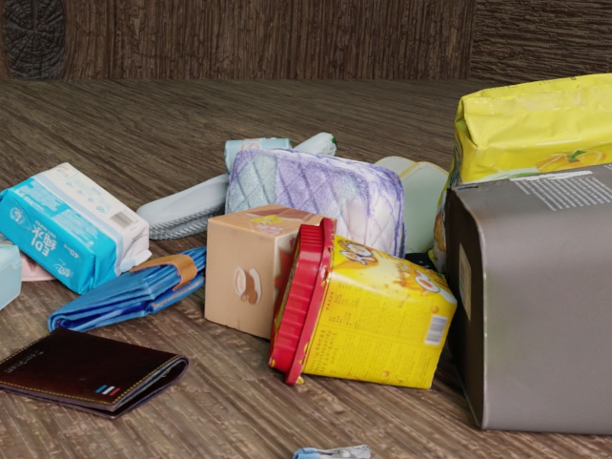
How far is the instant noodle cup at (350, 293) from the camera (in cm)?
67.9
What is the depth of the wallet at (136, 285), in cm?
75.5
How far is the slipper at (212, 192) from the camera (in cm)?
99.2
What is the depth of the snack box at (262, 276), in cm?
78.0
